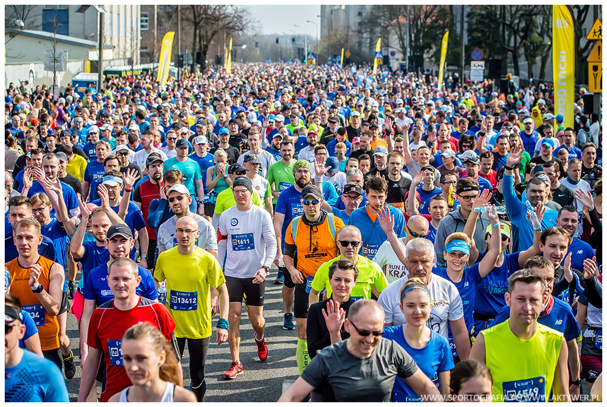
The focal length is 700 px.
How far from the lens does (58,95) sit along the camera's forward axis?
29.8 m

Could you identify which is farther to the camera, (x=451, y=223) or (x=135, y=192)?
(x=135, y=192)

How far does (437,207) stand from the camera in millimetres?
7156

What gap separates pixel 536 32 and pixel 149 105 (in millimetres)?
33722

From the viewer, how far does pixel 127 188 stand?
7770 mm

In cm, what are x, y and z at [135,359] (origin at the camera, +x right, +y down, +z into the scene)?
(-89, 83, 368)

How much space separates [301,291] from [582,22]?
2966cm

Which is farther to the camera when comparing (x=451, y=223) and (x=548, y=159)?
(x=548, y=159)

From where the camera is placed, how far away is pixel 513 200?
745 centimetres

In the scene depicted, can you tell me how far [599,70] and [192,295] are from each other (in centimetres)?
896

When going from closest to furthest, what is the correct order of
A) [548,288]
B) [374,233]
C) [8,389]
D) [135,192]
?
[8,389], [548,288], [374,233], [135,192]

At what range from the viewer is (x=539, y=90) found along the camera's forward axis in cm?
3153

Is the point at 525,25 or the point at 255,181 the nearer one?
the point at 255,181

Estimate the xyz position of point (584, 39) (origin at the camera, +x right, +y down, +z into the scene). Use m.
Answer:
(15.45, -9.01, 38.28)

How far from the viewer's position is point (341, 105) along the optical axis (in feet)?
70.9

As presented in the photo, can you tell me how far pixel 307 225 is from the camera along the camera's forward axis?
6.89 metres

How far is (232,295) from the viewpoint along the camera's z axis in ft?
22.5

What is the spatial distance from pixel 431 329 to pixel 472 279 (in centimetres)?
92

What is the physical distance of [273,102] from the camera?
2344 cm

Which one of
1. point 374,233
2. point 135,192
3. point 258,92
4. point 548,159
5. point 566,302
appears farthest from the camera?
point 258,92

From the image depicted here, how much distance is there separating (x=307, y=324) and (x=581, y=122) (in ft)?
41.9

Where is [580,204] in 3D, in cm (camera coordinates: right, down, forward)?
(343, 1, 861)

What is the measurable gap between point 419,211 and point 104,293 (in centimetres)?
441
